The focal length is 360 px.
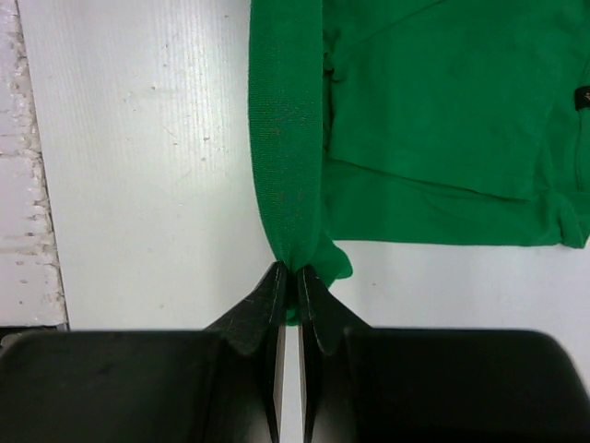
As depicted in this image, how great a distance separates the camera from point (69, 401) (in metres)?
0.03

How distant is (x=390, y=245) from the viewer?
0.31m

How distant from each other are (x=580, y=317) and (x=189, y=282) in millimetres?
349

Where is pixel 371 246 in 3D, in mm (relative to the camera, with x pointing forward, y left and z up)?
(315, -69, -23)

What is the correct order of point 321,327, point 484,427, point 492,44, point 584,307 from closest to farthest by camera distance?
point 484,427, point 321,327, point 492,44, point 584,307

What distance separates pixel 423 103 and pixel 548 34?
105 millimetres

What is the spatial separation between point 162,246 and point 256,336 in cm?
27.1

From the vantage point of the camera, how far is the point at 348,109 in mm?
294

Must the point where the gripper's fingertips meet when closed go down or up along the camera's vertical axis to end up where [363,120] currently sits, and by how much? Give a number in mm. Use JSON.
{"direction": "up", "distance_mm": 101}

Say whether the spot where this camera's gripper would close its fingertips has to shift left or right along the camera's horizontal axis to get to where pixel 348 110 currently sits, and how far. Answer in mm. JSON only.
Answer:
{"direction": "right", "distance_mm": 46}

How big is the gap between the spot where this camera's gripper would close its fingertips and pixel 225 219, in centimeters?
17.9

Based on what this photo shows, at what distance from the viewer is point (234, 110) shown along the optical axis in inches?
11.84

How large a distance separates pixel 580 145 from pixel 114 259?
40.9 cm

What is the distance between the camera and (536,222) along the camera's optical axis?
29.5 cm

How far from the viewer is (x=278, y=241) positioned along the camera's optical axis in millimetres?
144

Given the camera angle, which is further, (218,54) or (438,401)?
(218,54)

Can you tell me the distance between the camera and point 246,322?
0.278 feet

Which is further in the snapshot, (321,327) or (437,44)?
(437,44)

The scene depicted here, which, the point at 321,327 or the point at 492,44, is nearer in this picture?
the point at 321,327

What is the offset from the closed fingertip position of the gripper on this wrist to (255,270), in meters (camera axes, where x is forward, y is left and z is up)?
(0.175, 0.032, -0.024)

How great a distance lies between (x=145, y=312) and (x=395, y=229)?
0.24 metres

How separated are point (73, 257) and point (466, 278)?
35.3 cm

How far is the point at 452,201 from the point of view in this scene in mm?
302

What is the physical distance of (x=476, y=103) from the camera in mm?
288

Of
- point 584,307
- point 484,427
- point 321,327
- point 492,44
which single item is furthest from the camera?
point 584,307

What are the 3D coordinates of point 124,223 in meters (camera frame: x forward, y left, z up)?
(0.322, 0.149, -0.003)

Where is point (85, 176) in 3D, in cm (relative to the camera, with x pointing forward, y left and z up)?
(31.6, 18.1, 3.8)
